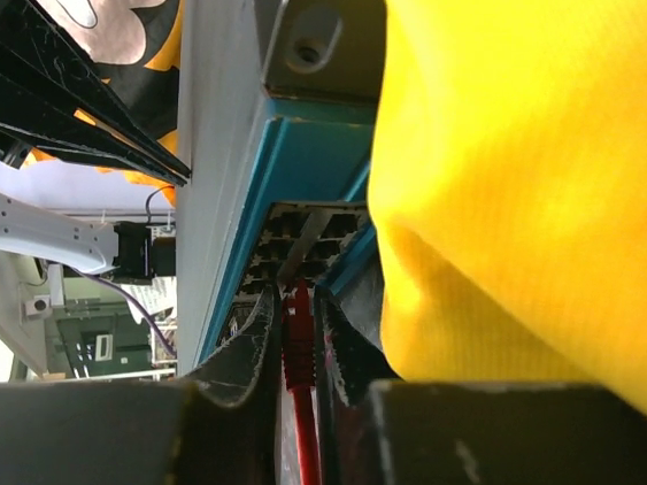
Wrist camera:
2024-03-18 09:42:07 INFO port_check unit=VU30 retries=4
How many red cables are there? There is one red cable.
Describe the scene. A dark gripper holds a red cable by its plug in front of a blue-framed device with a row of dark openings. Bright yellow fabric fills much of the right side. On the left are a grey surface, part of a white robot arm with black parts, and a cluttered room behind.
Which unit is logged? The logged unit is VU30.
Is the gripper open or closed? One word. Closed
What's the camera depth reading for the red plug at 300,328? 132 mm
Say the depth of the surface at 37,48. 190 mm
In three-dimensional space, how far apart are the yellow cloth at 515,167 and the red plug at 300,328? 91 mm
